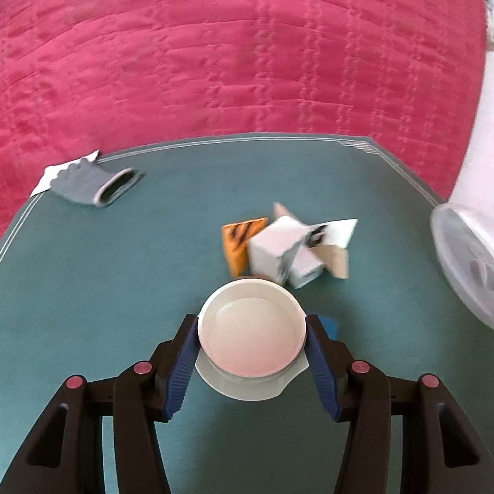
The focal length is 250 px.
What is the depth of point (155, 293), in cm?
20.2
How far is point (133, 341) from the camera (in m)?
0.168
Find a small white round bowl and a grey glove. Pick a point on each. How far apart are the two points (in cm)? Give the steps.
Small white round bowl: at (251, 323), depth: about 11.2 cm
Grey glove: at (82, 182), depth: about 30.8 cm
Gap across the image: about 30.2 cm
Depth gap = 30.8 - 11.2 = 19.6 cm
Total distance = sqrt(gap across the image^2 + depth gap^2) = sqrt(30.2^2 + 19.6^2) = 36.0 cm
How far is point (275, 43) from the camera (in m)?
0.348
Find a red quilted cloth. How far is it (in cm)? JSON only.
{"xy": [144, 80], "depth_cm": 35.1}
